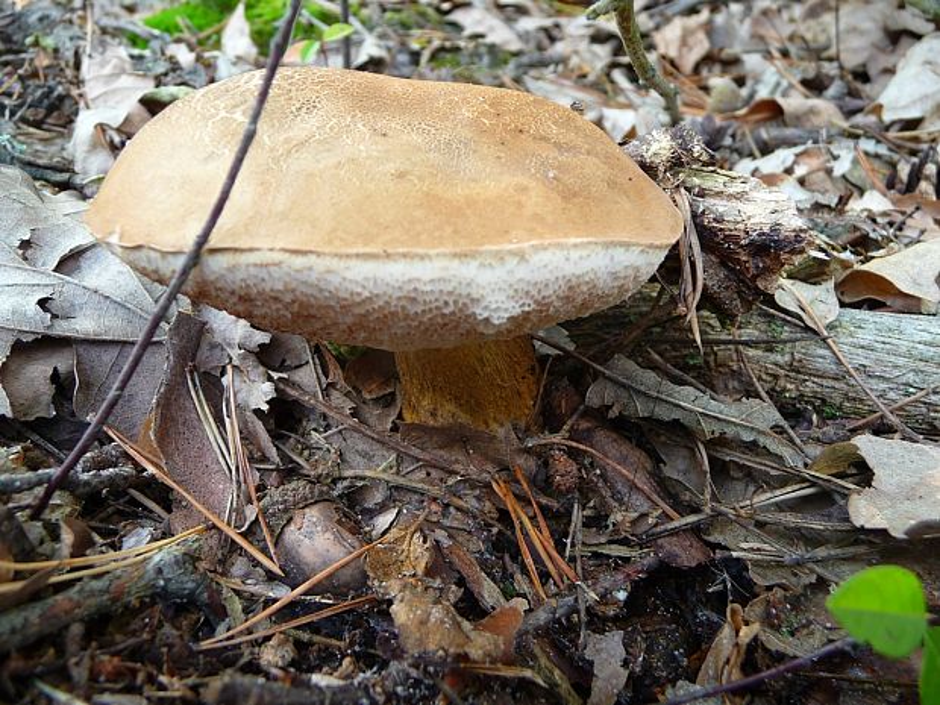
Where along the depth axis is the decaying wood log at (x=796, y=360), counting from the camera? Answer in a sentence. -> From where the picture was taken, the decaying wood log at (x=796, y=360) is about 8.8 inches away.
Where along the depth axis is the scattered pine needle at (x=246, y=463), counting from the camera? Answer in a sentence. -> From where the picture was taken, the scattered pine needle at (x=246, y=463) is about 7.9 inches away.
Where along the depth axis is the dry fallen leaf at (x=689, y=408), counting from the camera? Answer in a sentence. -> From where the picture was taken, the dry fallen leaf at (x=689, y=408) is about 8.5 inches away.
The dry fallen leaf at (x=689, y=408) from the decaying wood log at (x=796, y=360), distance? Answer in a sentence. -> The distance separating the dry fallen leaf at (x=689, y=408) and the decaying wood log at (x=796, y=360) is roughly 1.2 inches.
